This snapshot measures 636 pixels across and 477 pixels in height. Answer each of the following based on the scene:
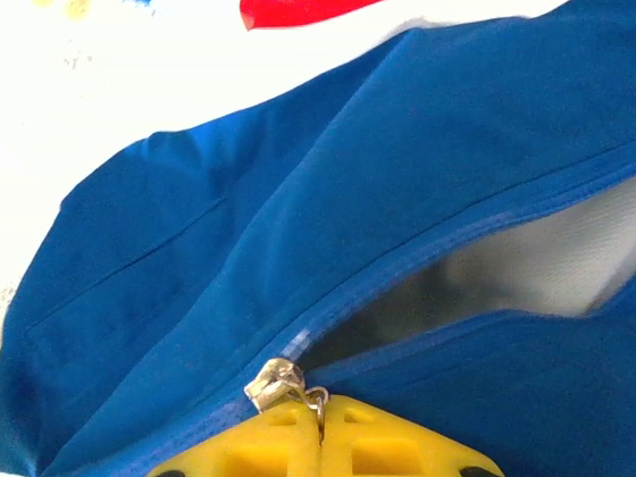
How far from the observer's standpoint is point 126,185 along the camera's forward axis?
7.74 inches

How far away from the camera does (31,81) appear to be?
0.982 ft

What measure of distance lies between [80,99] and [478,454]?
0.30m

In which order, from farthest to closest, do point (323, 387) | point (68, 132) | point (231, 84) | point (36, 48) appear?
point (36, 48) > point (68, 132) > point (231, 84) > point (323, 387)

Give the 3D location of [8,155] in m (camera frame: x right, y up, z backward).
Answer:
(-0.205, 0.055, -0.291)

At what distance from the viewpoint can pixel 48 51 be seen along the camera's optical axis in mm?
301

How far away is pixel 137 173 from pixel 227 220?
0.160ft

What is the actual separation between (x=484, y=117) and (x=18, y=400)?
215 millimetres

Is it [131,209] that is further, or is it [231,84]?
[231,84]

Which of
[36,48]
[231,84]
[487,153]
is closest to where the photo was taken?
[487,153]

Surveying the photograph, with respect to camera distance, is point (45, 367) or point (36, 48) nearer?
point (45, 367)

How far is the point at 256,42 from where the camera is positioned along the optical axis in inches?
9.89

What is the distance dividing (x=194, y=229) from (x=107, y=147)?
0.12 metres

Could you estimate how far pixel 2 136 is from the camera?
29.6 centimetres

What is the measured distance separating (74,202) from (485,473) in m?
0.20

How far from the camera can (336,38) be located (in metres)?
0.21

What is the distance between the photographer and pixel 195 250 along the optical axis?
18.8 cm

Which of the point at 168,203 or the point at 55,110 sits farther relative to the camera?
the point at 55,110

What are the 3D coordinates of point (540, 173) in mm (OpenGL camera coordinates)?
(60, 18, -121)

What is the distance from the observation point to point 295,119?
0.578 ft

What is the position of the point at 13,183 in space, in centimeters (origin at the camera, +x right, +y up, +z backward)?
(-19.7, 3.6, -28.4)

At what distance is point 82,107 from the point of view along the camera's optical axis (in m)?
0.28

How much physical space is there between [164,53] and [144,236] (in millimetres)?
137
